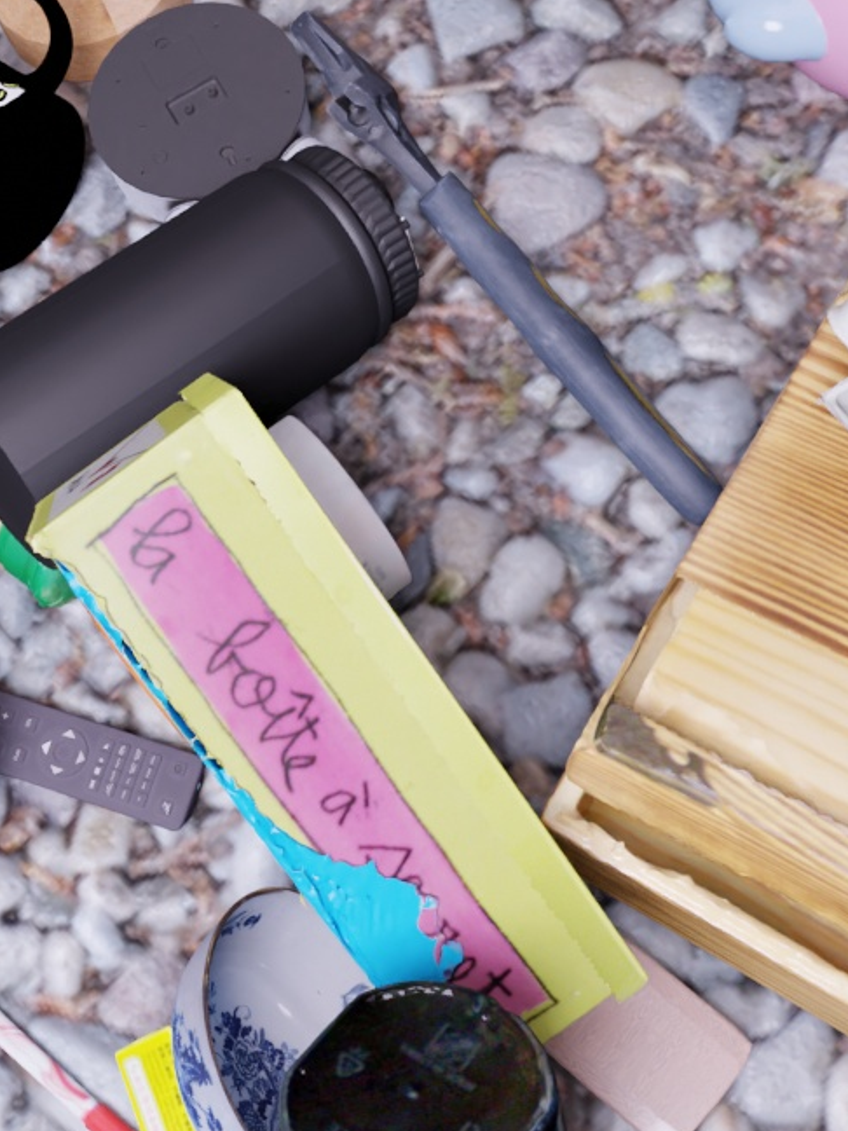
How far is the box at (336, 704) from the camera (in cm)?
51.4
